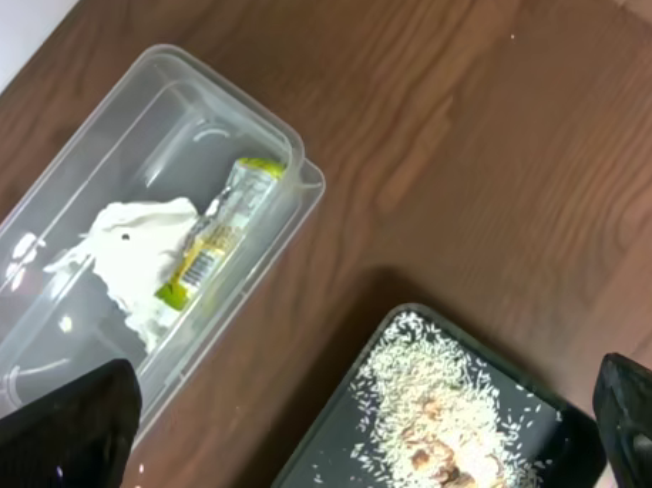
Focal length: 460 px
Operator: Which way is the black tray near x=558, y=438 from the fingertips, left or right, and how far?
Robot: Close to 0.158 m to the right.
Operator: How far must I push the gripper forward so the fingertips line up with the black tray?
Robot: 0.190 m or so.
